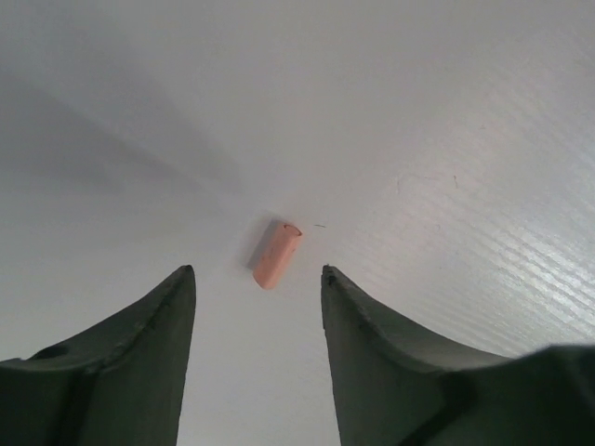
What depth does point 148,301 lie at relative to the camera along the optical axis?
102mm

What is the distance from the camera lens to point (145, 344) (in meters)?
0.077

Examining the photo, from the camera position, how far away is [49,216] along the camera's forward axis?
175 millimetres

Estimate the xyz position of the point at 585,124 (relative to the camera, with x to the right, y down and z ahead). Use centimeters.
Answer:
(12.2, -4.2, 18.0)

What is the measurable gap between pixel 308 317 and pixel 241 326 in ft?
0.117

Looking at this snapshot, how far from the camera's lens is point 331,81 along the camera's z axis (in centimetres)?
16.3

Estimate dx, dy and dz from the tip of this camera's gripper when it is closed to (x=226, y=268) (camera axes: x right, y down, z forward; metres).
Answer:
(-0.020, 0.004, 0.046)

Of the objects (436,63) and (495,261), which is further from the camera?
(495,261)

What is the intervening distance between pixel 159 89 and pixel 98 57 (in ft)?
0.085

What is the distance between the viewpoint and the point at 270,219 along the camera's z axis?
186mm

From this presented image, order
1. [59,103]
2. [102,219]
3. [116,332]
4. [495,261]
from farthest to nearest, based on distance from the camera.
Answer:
[495,261] > [102,219] > [59,103] > [116,332]

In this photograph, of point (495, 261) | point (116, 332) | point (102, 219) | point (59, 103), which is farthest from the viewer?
point (495, 261)

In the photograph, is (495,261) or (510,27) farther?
(495,261)

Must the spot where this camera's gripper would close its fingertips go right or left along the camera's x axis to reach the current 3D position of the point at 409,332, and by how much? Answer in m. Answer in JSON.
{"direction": "right", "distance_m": 0.039}

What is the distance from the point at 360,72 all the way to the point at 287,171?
0.050 m

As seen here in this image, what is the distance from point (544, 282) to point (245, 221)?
155mm

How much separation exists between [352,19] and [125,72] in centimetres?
9.1

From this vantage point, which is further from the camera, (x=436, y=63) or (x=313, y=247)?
(x=313, y=247)

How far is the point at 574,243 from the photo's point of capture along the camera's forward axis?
20.5cm

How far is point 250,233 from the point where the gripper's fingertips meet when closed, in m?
0.042

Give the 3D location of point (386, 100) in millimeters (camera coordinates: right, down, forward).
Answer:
(36, -50, 168)

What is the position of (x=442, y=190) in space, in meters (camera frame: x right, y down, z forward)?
(0.065, -0.015, 0.188)

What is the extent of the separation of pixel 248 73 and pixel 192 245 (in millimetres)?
82

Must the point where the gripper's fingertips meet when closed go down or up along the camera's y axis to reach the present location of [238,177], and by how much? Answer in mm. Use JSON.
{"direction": "up", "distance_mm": 38}

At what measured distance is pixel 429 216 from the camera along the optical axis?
0.631 ft

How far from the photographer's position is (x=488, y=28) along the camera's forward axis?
0.160m

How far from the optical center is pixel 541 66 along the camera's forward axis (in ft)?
0.552
